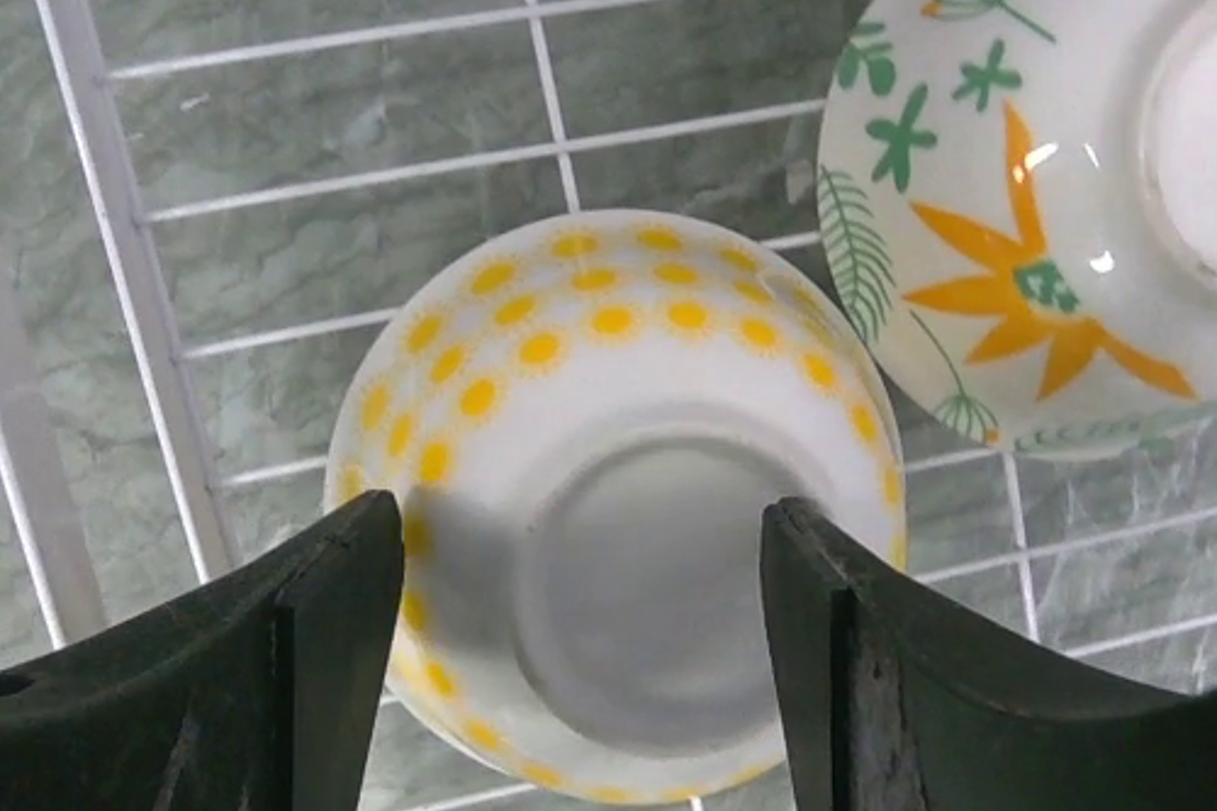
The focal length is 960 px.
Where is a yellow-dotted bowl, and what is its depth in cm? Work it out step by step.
Position in the image: (599, 334)
Endpoints: (458, 749), (764, 248)
Size in the image = √((764 - 458)² + (749 - 248)²) = 587 px
Physical size ≈ 10.5 cm
Distance = focal length × physical size / size in the image = 960 × 10.5 / 587 = 17.2 cm
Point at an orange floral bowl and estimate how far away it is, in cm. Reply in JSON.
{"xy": [1089, 161], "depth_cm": 15.7}
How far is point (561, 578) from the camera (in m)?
0.151
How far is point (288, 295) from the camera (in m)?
0.231
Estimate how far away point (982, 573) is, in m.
0.266
